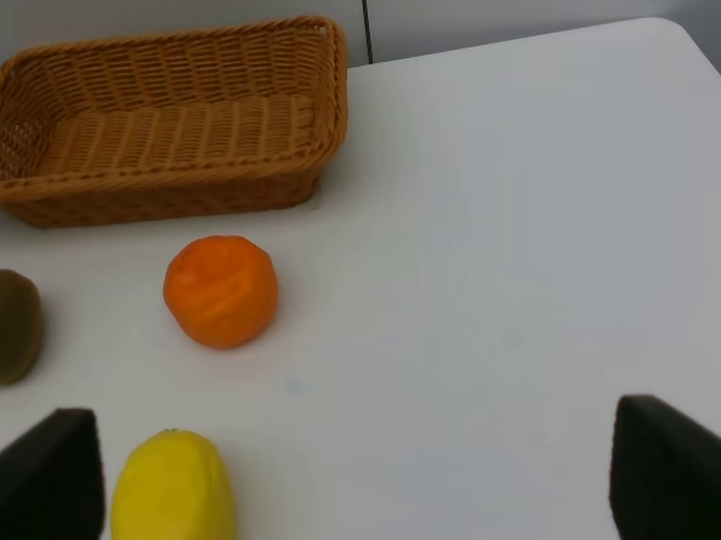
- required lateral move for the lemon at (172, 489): Left
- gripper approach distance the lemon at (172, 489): 7.2 in
